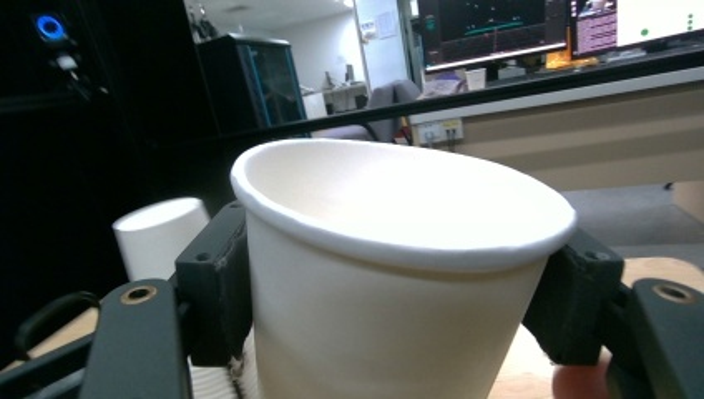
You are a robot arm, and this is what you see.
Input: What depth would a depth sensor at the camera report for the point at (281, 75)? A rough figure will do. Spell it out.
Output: One hundred seventy-six centimetres.
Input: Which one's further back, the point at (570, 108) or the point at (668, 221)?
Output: The point at (668, 221).
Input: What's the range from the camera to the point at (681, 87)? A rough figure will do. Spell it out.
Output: One hundred nineteen centimetres.
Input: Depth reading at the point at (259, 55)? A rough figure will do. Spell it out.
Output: One hundred fifty-eight centimetres.
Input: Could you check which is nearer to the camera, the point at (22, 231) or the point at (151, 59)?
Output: The point at (22, 231).
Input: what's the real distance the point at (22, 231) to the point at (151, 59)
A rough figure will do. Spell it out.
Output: Seventy-two centimetres.
